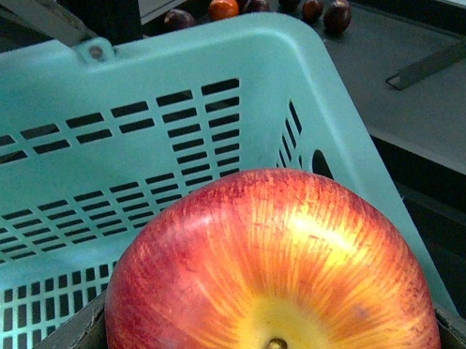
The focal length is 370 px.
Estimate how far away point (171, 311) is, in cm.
6.9
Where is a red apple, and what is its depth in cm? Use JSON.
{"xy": [274, 311], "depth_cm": 7.1}
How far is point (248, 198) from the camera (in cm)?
7.2
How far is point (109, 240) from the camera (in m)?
0.344
